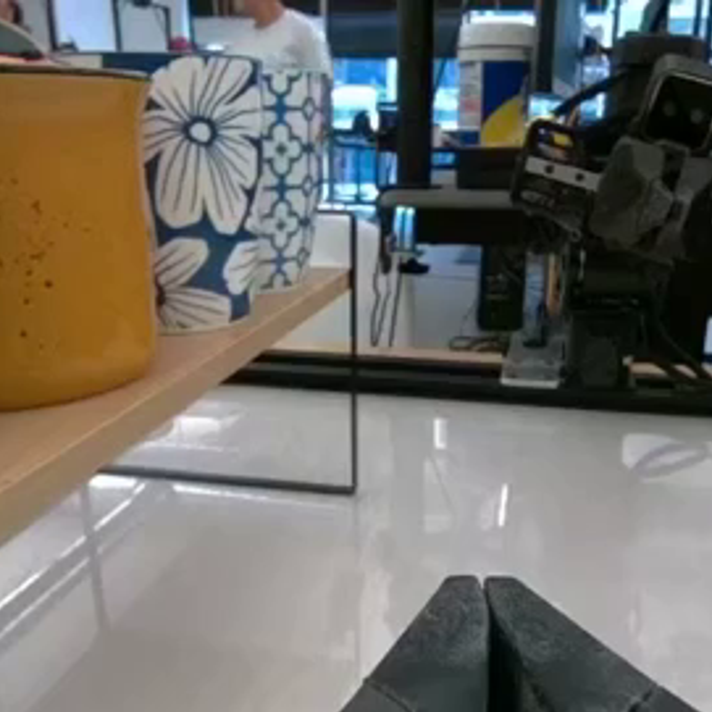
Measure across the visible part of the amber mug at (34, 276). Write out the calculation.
Actual size ≈ 9.6 cm
Opposite edges: (27, 67), (39, 406)
Apparent size = √((39 − 27)² + (406 − 67)²) = 339 px
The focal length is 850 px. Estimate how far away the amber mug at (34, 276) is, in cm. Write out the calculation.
Distance = focal length × actual size / apparent size = 850 × 9.6 / 339 = 24.1 cm
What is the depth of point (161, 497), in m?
0.57
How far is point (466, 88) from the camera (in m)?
1.25
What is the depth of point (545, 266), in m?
0.79
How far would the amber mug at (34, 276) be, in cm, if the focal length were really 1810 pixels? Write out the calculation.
Distance = focal length × actual size / apparent size = 1810 × 9.6 / 339 = 51.3 cm
